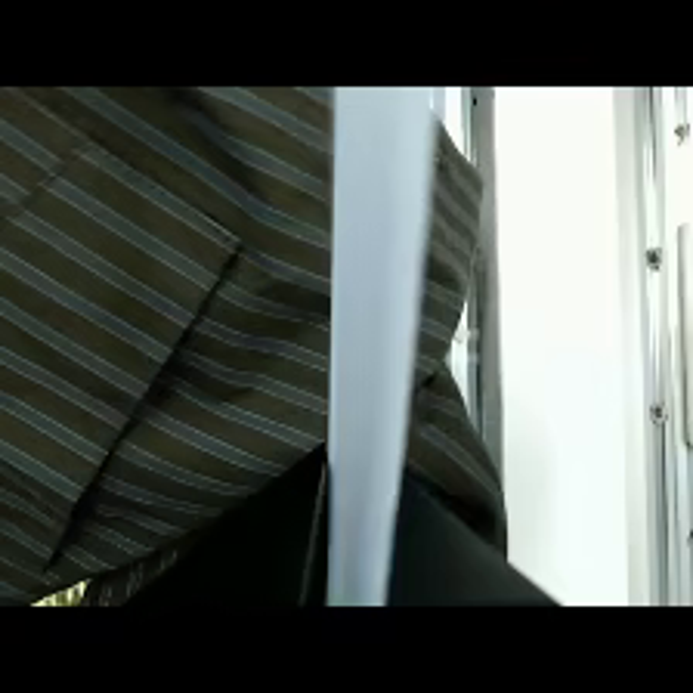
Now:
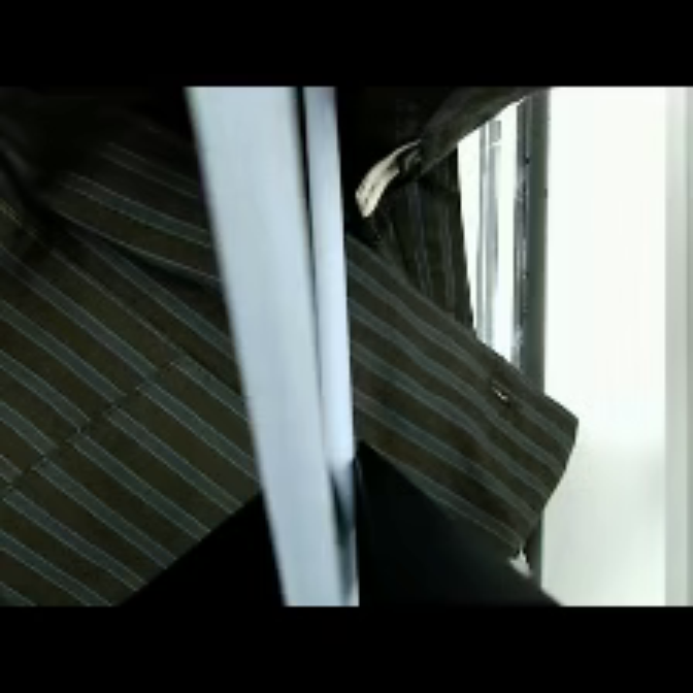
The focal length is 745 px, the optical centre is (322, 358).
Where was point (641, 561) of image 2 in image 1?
[602, 464]
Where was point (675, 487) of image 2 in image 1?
[633, 392]
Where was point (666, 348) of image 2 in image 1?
[623, 257]
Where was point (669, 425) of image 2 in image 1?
[627, 332]
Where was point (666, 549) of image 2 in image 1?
[625, 452]
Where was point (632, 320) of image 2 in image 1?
[590, 230]
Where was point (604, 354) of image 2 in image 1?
[563, 264]
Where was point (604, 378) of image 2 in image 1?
[563, 288]
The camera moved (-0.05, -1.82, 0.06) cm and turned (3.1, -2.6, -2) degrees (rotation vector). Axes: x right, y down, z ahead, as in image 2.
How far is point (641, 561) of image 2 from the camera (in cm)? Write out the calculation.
In image 1: (602, 464)
Lens distortion: small
Corrected for the turn = (602, 464) rotated by (-3.1, 2.6, 2) degrees = (640, 518)
Shift in y = 518 − 561 = -43 px
Pixels from centre = 518 − 358 = 160 px
Depth = (focal length × move down − pixels from centre × move ahead) / shift = (745 × (-1.82) − 160 × 0.06) / (-43) = (-1355.9 − 9.6) / (-43) = -1365.5 / (-43) = 31.8 cm
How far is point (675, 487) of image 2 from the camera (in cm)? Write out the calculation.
In image 1: (633, 392)
Lens distortion: small
Corrected for the turn = (633, 392) rotated by (-3.1, 2.6, 2) degrees = (673, 445)
Shift in y = 445 − 487 = -42 px
Pixels from centre = 445 − 358 = 87 px
Depth = (focal length × move down − pixels from centre × move ahead) / shift = (745 × (-1.82) − 87 × 0.06) / (-42) = (-1355.9 − 5.22) / (-42) = -1361.12 / (-42) = 32.4 cm
